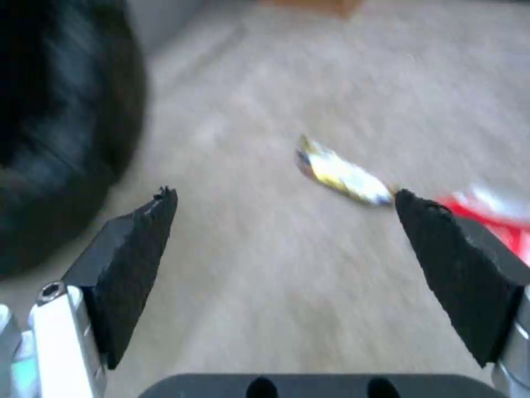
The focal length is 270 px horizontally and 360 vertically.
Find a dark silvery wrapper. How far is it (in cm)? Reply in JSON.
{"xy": [341, 178], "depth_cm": 48.2}
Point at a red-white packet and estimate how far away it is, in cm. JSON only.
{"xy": [497, 213], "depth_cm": 37.0}
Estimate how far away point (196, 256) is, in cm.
42.3
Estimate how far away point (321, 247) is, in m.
0.420
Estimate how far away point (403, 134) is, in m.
0.567
